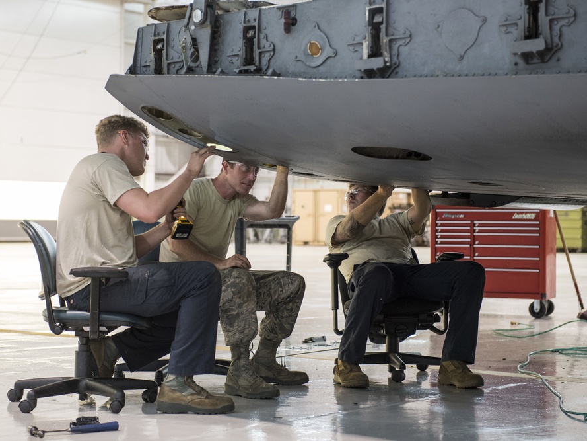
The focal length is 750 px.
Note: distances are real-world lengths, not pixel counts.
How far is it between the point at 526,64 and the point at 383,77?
0.45m

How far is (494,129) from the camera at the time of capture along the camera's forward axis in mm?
2572

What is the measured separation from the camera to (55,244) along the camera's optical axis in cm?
322

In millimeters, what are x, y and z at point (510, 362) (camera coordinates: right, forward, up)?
(1315, 4541, -859)

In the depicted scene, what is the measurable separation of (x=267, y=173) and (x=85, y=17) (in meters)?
9.04

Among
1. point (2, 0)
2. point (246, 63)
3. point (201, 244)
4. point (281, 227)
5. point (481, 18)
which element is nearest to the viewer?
point (481, 18)

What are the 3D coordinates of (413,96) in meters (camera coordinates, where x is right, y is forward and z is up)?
(0.39, 2.44, 0.40)

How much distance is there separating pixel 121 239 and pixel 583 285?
338 inches

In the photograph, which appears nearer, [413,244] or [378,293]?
[378,293]

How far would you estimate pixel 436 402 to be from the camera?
11.1ft

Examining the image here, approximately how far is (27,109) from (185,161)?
5874mm

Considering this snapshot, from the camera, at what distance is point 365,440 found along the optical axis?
2.67 meters

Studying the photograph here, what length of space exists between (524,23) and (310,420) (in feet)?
5.54

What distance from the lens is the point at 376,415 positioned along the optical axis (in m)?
3.09

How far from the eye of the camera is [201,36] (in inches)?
112

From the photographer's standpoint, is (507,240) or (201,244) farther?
(507,240)

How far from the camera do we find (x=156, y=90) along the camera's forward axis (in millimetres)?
2946

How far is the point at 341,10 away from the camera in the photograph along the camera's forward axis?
2549 mm

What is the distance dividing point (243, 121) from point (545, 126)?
3.84 ft

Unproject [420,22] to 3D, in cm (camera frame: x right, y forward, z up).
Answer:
(41, 240, 63)

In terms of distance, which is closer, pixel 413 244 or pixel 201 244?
pixel 201 244

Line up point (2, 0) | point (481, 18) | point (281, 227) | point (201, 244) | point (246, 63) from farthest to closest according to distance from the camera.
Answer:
point (2, 0) → point (281, 227) → point (201, 244) → point (246, 63) → point (481, 18)

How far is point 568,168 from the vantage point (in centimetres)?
321
